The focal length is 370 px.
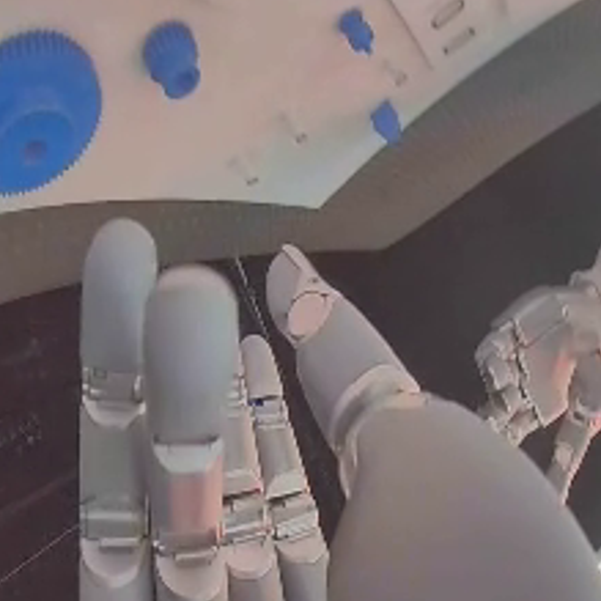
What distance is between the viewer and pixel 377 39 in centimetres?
22.2

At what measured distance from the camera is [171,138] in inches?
8.16

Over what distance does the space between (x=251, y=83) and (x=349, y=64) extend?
0.227 ft

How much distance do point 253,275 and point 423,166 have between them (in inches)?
22.33

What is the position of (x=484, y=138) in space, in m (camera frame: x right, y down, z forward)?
(0.249, -0.198, 0.482)

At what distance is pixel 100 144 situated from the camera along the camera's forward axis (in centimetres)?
17.5

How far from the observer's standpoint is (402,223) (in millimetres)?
689

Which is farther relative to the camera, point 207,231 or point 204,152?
point 207,231

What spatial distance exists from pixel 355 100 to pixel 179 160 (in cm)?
13.2

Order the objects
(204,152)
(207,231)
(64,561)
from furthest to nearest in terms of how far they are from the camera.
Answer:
(64,561), (207,231), (204,152)

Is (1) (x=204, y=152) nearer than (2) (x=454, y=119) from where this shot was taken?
Yes

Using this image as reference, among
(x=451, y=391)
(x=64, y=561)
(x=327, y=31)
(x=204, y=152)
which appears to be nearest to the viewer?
(x=327, y=31)

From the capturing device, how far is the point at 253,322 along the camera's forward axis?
0.919 metres

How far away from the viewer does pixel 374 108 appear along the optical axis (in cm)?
29.8

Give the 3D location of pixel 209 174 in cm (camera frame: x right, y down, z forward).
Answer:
(-6.3, -7.2, 25.9)

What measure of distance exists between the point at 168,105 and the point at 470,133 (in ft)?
1.279

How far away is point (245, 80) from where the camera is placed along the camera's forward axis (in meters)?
0.202

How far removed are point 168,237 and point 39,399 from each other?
1.622ft

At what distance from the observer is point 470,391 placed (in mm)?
933

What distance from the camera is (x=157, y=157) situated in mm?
214

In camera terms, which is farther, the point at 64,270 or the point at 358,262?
the point at 358,262

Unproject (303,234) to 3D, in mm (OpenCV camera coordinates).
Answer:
(3, -67, 477)

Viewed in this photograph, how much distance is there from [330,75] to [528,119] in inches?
16.11
